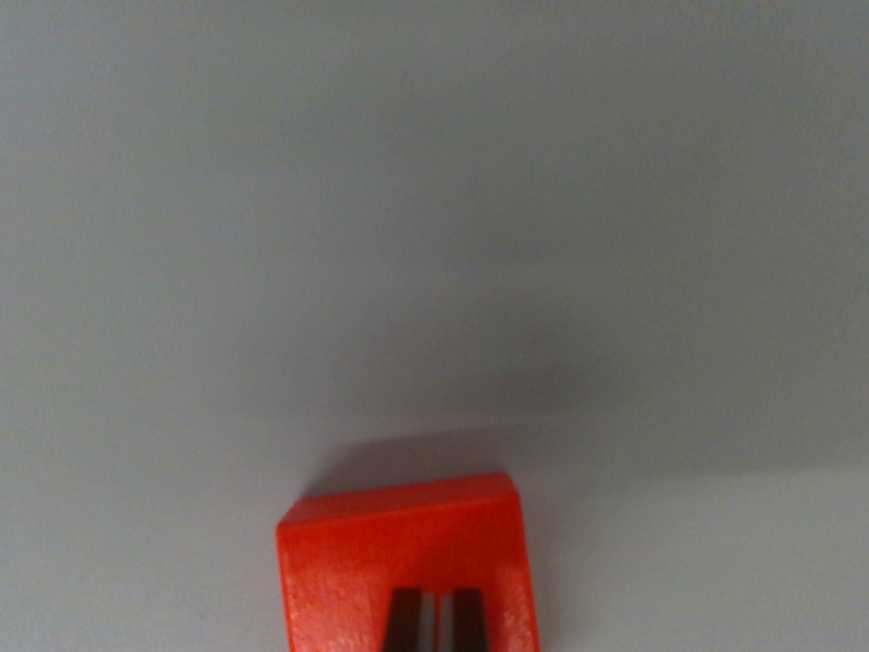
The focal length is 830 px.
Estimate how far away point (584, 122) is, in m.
0.168
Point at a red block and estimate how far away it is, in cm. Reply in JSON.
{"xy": [439, 537], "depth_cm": 15.3}
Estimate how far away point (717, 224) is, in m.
0.169
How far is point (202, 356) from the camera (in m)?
0.168
